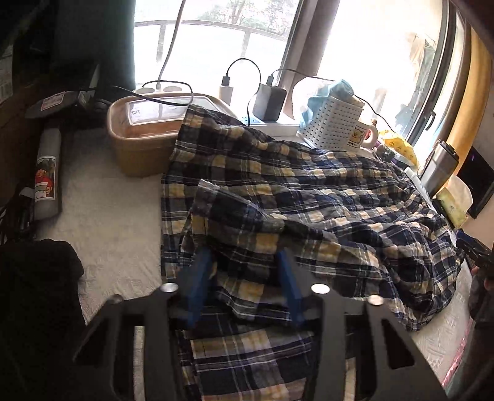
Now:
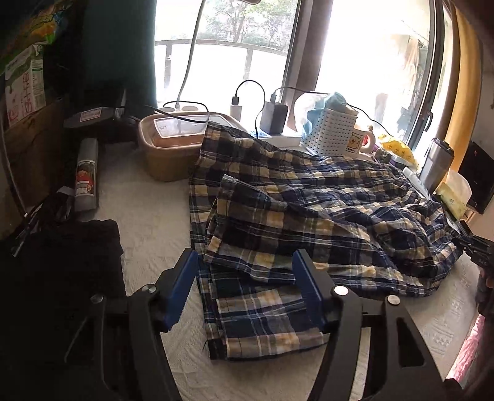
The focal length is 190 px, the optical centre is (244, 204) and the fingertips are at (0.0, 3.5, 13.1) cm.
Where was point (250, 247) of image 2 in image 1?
[234, 275]
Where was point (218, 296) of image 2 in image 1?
[192, 337]
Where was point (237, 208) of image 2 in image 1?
[218, 229]
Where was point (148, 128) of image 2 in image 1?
[119, 114]
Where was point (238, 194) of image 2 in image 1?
[218, 209]
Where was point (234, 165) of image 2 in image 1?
[218, 159]
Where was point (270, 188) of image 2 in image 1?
[262, 188]
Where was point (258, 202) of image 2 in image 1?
[245, 222]
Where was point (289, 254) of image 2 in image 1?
[281, 284]
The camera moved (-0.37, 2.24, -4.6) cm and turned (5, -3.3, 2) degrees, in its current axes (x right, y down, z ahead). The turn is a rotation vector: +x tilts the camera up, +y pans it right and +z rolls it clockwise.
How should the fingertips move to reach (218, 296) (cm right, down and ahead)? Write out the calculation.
In image 1: (192, 337)
Lens distortion: too large to triangulate
Depth ≈ 13.9 cm
Right of the camera ≈ -2.1 cm
Down from the camera ≈ 7.4 cm
Offset = (right, down, depth) - fingertips = (-2.1, 7.4, 13.9) - (0.0, 3.5, 13.1) = (-2.1, 3.9, 0.8) cm
Between the fingers? no
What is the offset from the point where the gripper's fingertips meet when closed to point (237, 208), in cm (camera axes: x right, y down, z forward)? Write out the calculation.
In image 1: (218, 229)
Lens distortion: small
With the camera's turn undone = (218, 229) rotated by (-5, 3.3, -2) degrees = (230, 247)
Parallax in y = 247 - 208 = 39 px
Pixels from centre = 247 - 204 = 43 px
Depth = (focal length * move down - pixels from centre * move ahead) / parallax = (190 * 2.24 - 43 * (-4.6)) / 39 = (425.6 - (-197.8)) / 39 = 623.4 / 39 = 16.0 cm
Right of the camera = (x - centre x) * depth / focal length = (237 - 244) * 16.0 / 190 = -0.6 cm
Down from the camera = (y - centre y) * depth / focal length = (208 - 204) * 16.0 / 190 = 0.3 cm
Offset = (right, down, depth) - fingertips = (-0.6, 0.3, 16.0) - (0.0, 3.5, 13.1) = (-0.6, -3.2, 2.9) cm
Between the fingers? no
